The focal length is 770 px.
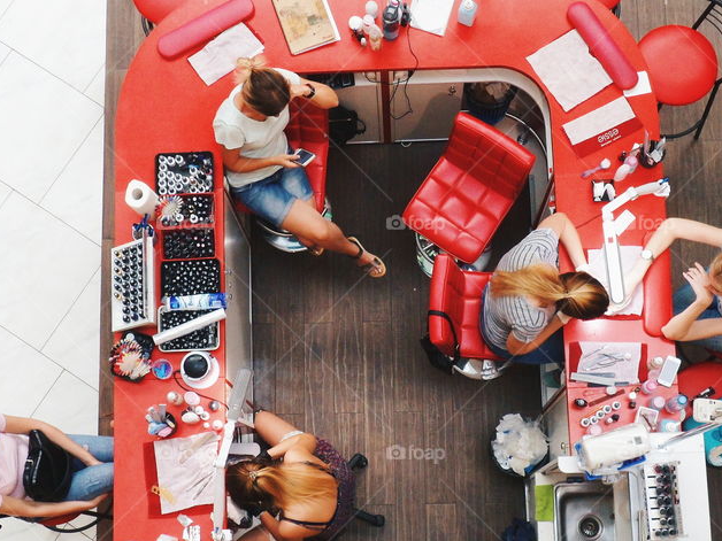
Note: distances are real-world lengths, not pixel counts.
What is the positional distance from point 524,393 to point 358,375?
953mm

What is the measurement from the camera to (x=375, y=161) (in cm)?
472

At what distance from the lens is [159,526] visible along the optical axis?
337 cm

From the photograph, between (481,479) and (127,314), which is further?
(481,479)

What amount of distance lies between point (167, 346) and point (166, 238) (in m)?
0.50

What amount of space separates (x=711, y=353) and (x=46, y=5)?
4447 millimetres

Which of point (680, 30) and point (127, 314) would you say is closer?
point (127, 314)

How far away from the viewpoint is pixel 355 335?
4480 millimetres

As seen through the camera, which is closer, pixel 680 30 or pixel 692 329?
pixel 692 329

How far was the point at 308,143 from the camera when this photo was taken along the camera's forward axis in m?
4.09

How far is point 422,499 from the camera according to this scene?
423cm

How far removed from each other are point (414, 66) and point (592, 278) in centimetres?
137

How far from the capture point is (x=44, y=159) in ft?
15.6

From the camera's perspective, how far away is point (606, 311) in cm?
343

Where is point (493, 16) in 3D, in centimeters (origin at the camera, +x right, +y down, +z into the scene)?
(65, -123, 376)

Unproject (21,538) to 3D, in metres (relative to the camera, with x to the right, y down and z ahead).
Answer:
(-1.85, 1.46, 4.25)

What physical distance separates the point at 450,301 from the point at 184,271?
4.12 feet

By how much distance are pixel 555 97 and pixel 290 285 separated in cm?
186

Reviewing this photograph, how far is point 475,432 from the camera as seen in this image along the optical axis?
14.1 feet

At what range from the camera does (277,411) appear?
4.38 m

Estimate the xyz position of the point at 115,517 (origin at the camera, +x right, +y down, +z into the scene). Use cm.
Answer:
(-107, 108, 339)
